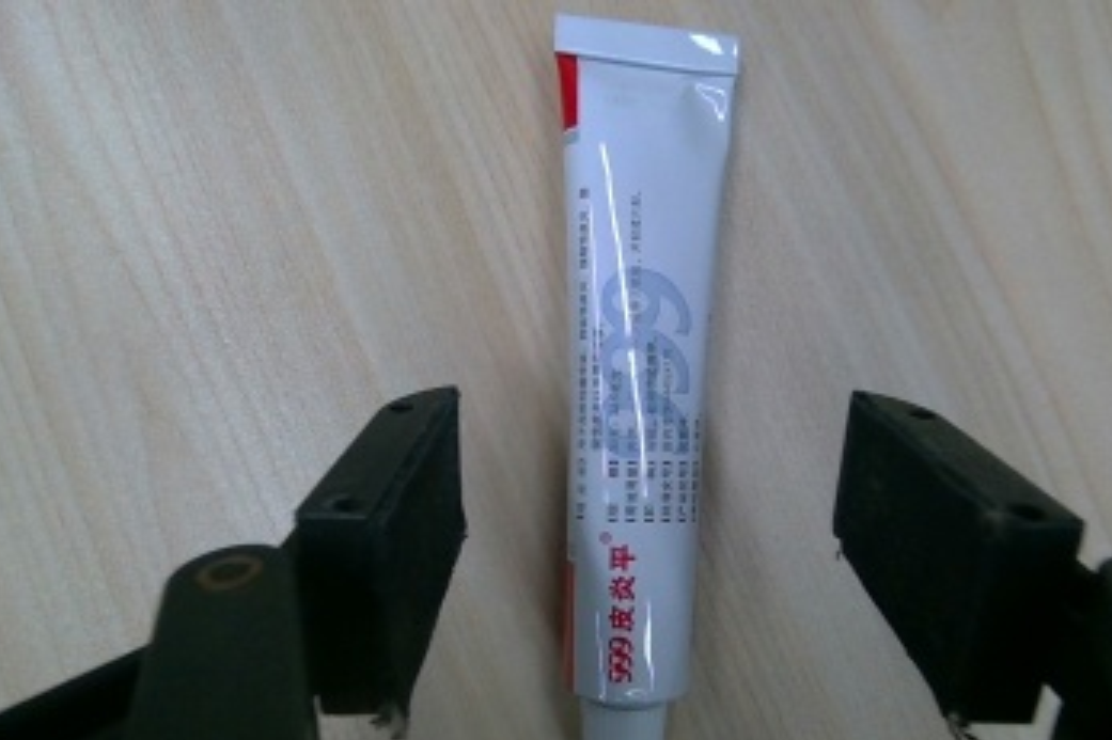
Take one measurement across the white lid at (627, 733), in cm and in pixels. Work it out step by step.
Physical span ≈ 1.3 cm
Endpoints: (584, 733), (661, 733)
Span in the image = 661 - 584 = 77 px
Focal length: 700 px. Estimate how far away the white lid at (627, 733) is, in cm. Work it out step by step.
Distance = focal length × physical span / span in the image = 700 × 1.3 / 77 = 11.8 cm
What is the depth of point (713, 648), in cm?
13.4
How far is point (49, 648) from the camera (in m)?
0.124
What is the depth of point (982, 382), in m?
0.139
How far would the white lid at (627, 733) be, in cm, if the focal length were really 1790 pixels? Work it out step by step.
Distance = focal length × physical span / span in the image = 1790 × 1.3 / 77 = 30.2 cm
